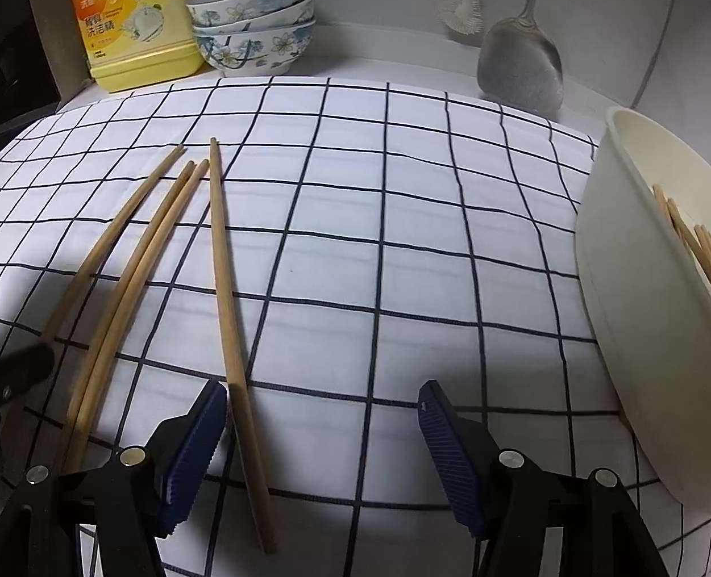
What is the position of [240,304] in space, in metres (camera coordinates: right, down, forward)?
(-0.050, 0.007, 0.146)

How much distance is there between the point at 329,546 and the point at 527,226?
19.5 cm

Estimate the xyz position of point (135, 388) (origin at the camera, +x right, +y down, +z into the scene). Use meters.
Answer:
(-0.089, 0.041, 0.118)

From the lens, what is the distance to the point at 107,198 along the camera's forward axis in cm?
17.8

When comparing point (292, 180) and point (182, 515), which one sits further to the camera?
point (292, 180)

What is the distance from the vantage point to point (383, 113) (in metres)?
0.239

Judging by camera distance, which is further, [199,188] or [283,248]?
[199,188]

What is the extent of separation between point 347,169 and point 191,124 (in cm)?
13.4

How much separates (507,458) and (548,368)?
0.289 ft

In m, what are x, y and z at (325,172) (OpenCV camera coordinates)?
(-0.017, -0.070, 0.201)

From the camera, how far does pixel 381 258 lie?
0.167 metres

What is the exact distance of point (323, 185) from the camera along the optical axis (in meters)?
0.194

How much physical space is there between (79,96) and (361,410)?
1.636 ft

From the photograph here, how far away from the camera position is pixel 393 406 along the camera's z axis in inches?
5.00

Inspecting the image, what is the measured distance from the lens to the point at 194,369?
0.127 m

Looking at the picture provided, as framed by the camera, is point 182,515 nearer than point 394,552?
Yes

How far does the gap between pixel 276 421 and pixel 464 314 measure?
9.3 cm

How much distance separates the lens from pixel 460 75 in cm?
34.0

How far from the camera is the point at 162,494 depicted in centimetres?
5.8

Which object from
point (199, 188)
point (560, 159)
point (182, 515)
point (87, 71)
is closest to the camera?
point (182, 515)

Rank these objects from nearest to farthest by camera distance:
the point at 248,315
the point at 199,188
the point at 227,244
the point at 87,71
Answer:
the point at 248,315
the point at 227,244
the point at 199,188
the point at 87,71

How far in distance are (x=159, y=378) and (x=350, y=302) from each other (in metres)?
0.088

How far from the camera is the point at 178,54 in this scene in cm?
26.6
